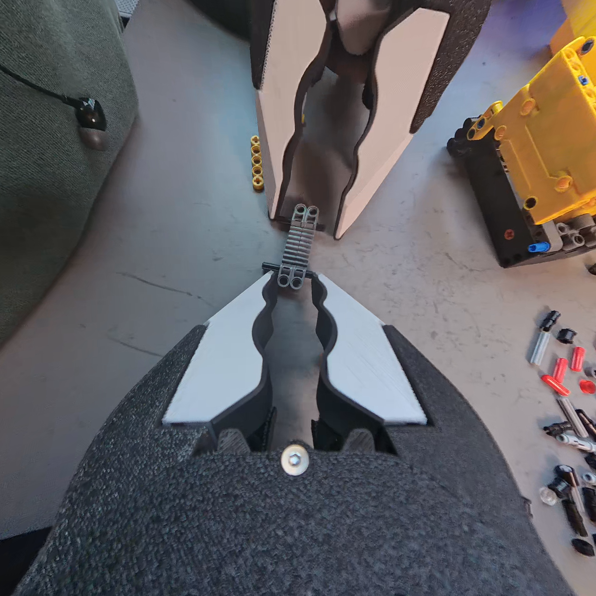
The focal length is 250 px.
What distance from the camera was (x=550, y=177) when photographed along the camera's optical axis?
13.1cm

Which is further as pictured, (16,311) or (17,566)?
(16,311)

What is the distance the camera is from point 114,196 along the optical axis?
0.158 metres

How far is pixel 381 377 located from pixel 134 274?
0.486 feet

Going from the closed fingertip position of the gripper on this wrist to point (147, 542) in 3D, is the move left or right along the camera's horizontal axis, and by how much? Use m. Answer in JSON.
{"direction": "left", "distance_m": 0.025}

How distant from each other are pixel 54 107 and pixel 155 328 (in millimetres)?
112

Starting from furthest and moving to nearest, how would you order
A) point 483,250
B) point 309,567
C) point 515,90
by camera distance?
point 515,90
point 483,250
point 309,567

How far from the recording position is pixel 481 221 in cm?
18.1

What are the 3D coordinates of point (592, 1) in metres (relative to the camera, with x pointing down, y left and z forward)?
(-0.216, -0.214, 0.182)

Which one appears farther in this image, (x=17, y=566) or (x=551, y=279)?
(x=551, y=279)

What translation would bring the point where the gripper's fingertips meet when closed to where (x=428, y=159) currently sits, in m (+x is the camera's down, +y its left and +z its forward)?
(-0.090, -0.099, 0.036)

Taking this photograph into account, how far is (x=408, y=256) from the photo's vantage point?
16.9cm

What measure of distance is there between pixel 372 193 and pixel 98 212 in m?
0.166

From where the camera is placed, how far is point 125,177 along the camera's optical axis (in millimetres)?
162

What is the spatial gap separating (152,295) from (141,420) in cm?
10.2

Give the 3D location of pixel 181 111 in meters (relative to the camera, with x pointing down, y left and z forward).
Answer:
(-0.131, 0.082, 0.176)

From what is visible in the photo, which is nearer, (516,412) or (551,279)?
(516,412)

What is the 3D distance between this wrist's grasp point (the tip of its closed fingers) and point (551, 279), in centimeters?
18.0

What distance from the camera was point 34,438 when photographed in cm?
12.6

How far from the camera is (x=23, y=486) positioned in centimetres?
12.1

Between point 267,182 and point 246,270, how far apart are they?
5.4cm

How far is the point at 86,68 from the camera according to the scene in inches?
5.13

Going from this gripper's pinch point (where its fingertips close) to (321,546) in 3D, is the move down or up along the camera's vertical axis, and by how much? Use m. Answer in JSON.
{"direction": "down", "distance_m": 0.055}

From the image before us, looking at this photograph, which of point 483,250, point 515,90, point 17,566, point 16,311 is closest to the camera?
point 17,566

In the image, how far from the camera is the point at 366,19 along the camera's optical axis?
12.3 centimetres

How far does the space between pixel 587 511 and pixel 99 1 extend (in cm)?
39.5

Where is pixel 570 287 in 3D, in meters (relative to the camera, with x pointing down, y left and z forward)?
(-0.008, -0.192, 0.176)
